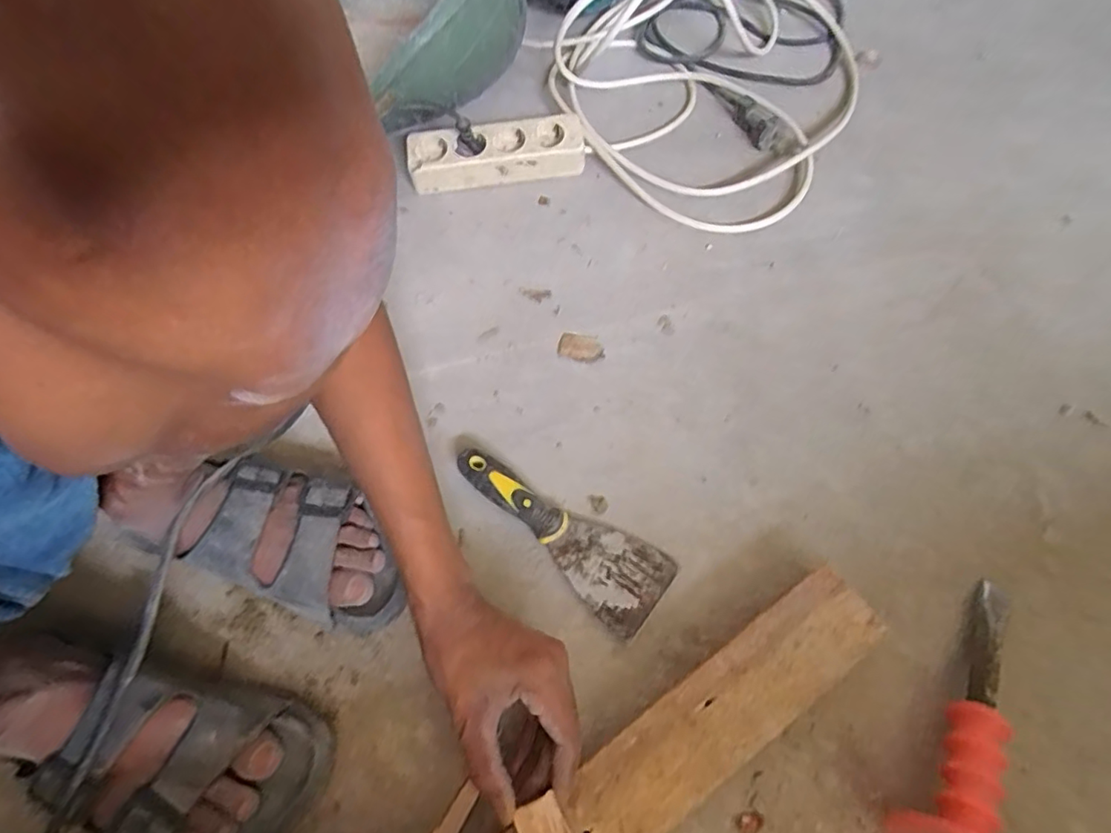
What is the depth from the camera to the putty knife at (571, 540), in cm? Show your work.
Opposite edges: (463, 447), (642, 626)
Real size parallel to the image plane ≈ 20.5 cm
Size in pixels = √((642 - 463)² + (626 - 447)²) = 253 px
Focal length ≈ 580 px
Distance = focal length × real size / size in pixels = 580 × 20.5 / 253 = 47.0 cm
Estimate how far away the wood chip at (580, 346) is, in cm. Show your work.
Opposite edges: (558, 343), (604, 352)
Real size parallel to the image plane ≈ 4.6 cm
Size in pixels = √((604 - 558)² + (352 - 343)²) = 47 px
Distance = focal length × real size / size in pixels = 580 × 4.6 / 47 = 56.8 cm
